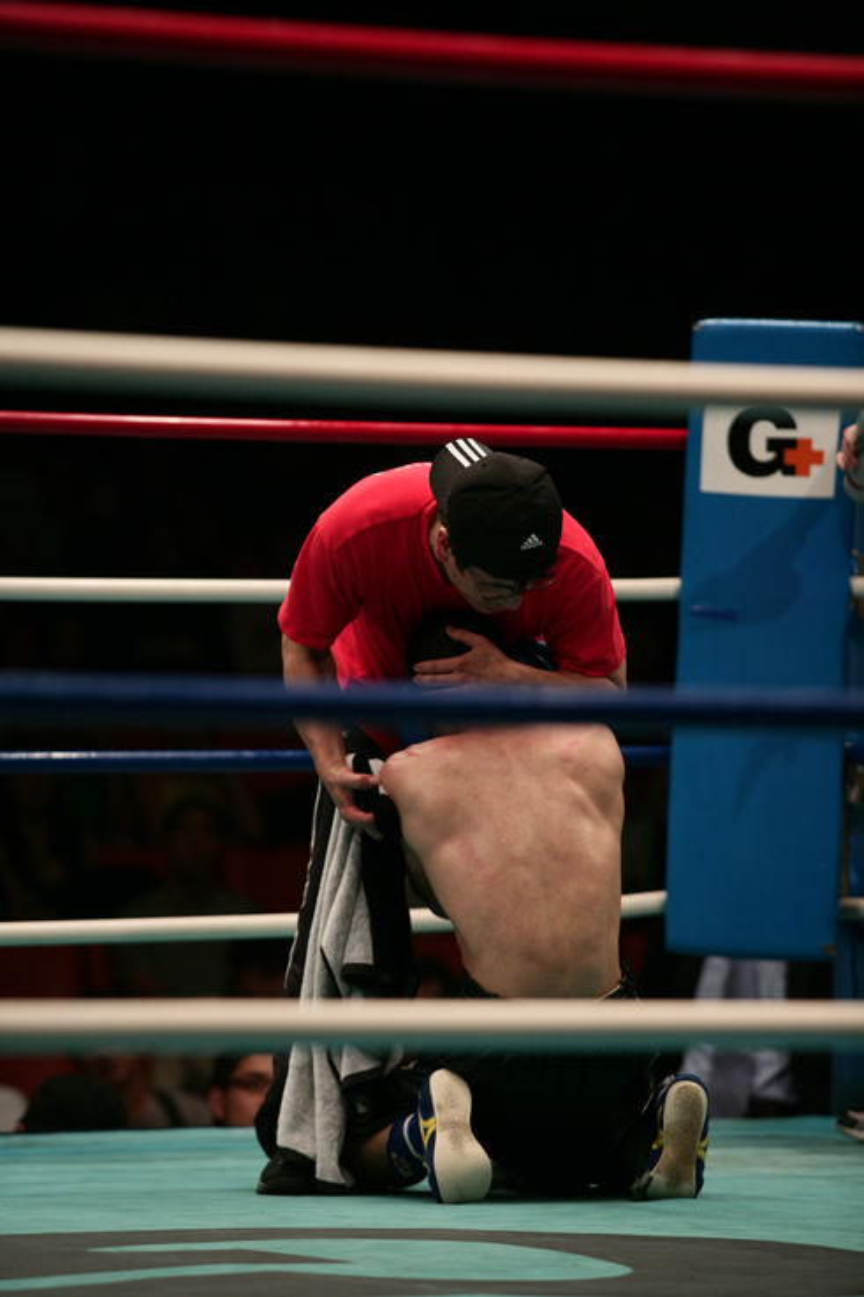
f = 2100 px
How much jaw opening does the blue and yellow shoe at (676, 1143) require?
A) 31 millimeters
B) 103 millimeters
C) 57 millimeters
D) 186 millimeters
B

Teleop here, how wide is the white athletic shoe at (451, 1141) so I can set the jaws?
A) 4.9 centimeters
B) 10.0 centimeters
B

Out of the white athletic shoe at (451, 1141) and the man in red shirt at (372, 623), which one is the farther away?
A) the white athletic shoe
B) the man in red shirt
B

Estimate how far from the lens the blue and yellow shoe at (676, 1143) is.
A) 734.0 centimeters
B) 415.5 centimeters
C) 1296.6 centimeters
B

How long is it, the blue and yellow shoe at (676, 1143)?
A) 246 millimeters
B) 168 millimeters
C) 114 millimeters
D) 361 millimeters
A

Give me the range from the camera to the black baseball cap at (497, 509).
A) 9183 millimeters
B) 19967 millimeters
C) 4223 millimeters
C

